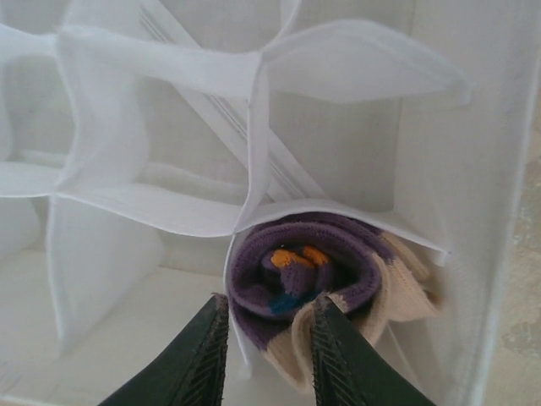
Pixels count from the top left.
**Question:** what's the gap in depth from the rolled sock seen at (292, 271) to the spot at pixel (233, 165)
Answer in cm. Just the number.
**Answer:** 8.3

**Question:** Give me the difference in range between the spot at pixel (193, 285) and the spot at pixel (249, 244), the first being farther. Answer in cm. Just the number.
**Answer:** 7.6

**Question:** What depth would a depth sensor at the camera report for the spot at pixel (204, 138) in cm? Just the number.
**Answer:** 21.0

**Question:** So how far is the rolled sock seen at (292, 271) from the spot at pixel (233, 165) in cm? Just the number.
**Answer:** 10.1

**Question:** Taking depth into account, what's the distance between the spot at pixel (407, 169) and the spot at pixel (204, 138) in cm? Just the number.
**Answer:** 12.3

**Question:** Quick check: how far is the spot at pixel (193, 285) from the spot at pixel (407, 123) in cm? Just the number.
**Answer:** 16.4

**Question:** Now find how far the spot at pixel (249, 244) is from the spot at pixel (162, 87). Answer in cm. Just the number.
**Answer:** 12.5

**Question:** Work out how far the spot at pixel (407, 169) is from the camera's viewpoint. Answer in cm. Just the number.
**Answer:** 19.0

